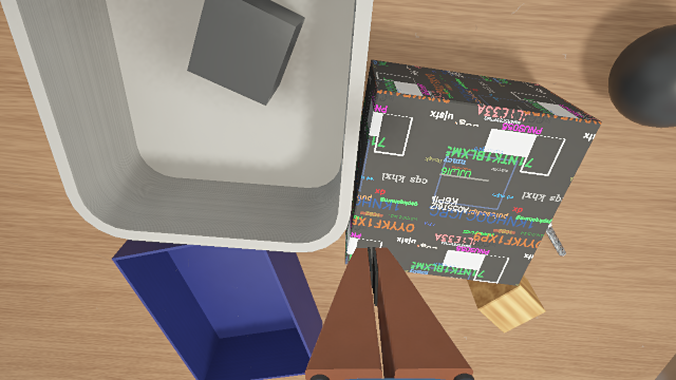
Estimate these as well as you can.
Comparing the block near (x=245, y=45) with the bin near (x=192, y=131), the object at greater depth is the bin.
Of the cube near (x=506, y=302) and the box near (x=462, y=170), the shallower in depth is the box.
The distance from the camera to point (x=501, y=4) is 22.3 centimetres.
